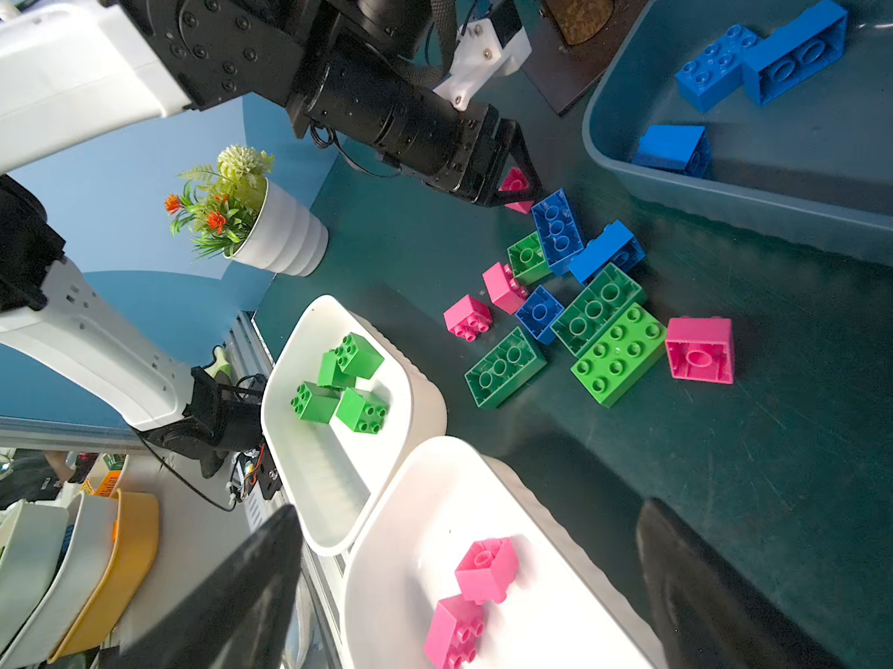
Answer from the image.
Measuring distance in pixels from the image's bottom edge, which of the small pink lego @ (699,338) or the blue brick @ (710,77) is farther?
The blue brick

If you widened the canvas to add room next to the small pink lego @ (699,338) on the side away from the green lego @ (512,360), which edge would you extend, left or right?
Right

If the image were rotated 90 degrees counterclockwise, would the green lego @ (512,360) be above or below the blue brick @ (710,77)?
Below

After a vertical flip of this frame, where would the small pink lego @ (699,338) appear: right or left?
Right

